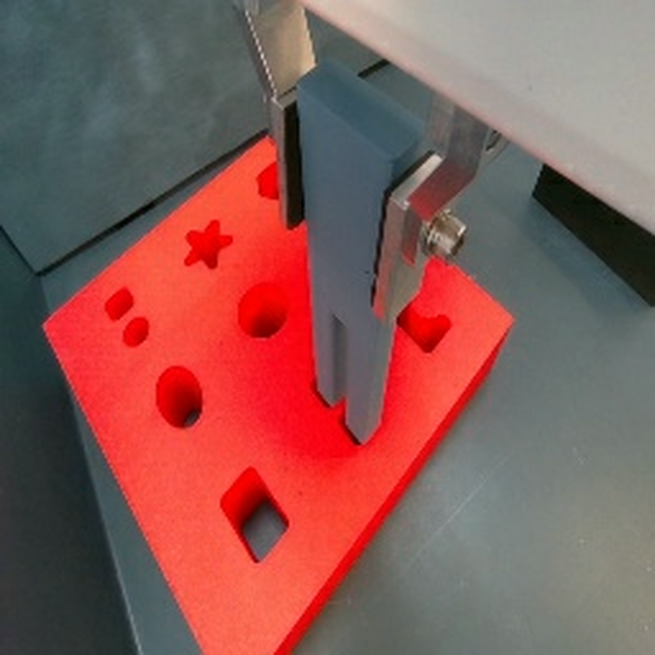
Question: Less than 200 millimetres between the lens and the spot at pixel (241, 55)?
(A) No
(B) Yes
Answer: A

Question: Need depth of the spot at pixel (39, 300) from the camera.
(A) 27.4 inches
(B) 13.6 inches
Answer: B

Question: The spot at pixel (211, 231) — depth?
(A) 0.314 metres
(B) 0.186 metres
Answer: A

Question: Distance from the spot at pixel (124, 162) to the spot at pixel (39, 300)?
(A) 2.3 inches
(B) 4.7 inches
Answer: B

